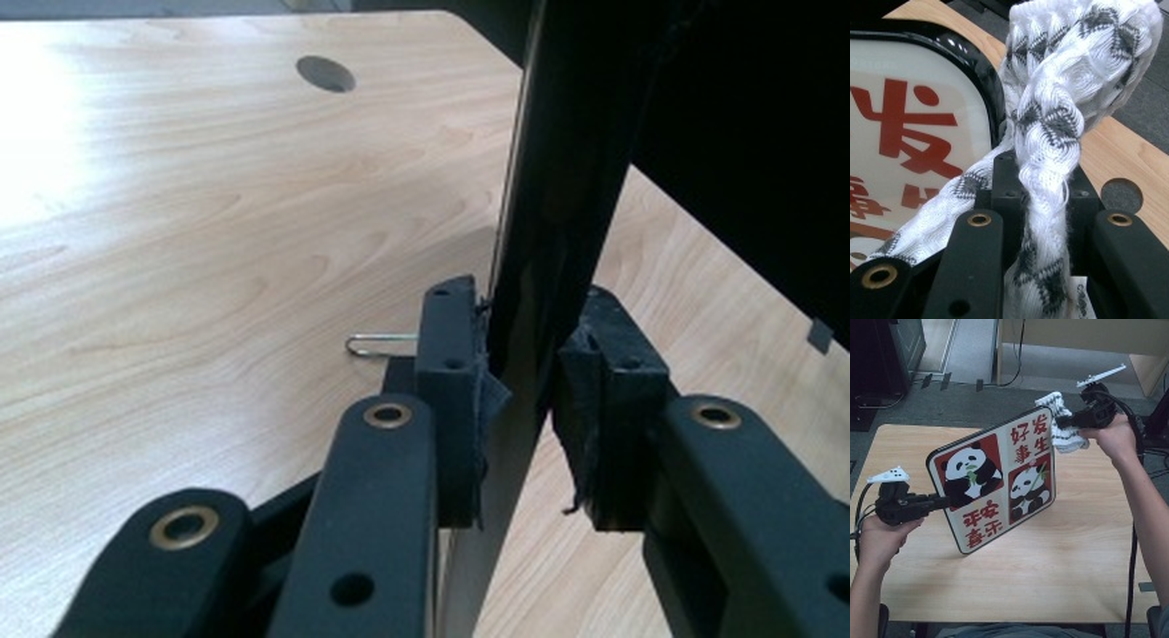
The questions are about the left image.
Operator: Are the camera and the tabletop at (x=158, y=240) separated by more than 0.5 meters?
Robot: No.
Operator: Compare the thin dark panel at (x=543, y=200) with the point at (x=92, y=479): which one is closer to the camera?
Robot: The thin dark panel at (x=543, y=200) sits closer.
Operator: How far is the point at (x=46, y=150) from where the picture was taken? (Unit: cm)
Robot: About 32.3 centimeters from the camera.
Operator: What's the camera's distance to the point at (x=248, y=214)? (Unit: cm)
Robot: Depth: 34.7 centimeters.
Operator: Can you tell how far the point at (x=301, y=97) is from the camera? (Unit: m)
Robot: About 0.441 meters.
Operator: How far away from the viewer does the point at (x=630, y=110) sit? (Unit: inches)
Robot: It's about 2.6 inches away.
